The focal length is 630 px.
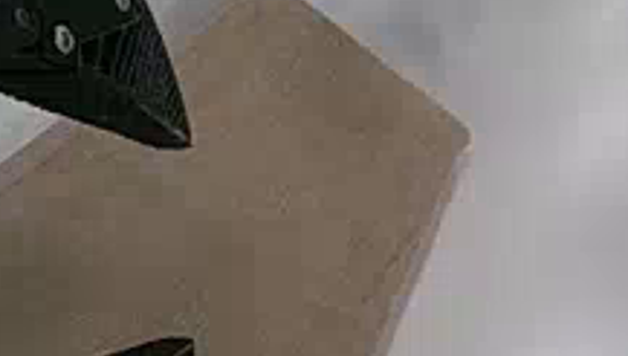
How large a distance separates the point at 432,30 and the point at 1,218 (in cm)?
35.5

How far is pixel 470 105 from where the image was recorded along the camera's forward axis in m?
0.481

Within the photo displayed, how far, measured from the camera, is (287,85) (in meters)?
0.399

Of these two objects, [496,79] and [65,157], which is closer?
[65,157]

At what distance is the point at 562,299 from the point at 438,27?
0.246 meters

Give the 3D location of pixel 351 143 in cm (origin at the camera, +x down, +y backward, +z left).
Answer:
(-2.1, -39.3, -2.4)

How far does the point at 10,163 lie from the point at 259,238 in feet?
0.367

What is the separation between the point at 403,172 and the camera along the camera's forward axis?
40.1 centimetres

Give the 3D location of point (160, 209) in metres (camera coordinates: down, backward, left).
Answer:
(0.016, -0.309, 0.070)

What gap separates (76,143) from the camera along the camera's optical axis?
0.312 m

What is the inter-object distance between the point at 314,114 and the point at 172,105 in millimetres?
199

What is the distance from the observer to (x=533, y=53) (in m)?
0.572

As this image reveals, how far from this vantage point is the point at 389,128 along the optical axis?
1.367 feet

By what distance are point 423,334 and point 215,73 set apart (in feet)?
0.619

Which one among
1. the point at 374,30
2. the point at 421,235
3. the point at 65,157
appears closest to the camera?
the point at 65,157

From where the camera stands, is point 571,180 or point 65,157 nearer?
point 65,157

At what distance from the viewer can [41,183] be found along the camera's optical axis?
29.3 cm

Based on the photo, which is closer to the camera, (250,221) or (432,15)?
(250,221)

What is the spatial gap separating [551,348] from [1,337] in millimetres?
297

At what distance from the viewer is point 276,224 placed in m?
0.334

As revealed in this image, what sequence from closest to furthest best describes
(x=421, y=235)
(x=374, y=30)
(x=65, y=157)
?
(x=65, y=157)
(x=421, y=235)
(x=374, y=30)

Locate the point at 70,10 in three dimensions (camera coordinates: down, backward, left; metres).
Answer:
(-0.039, -0.162, 0.056)

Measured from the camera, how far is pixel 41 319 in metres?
0.259
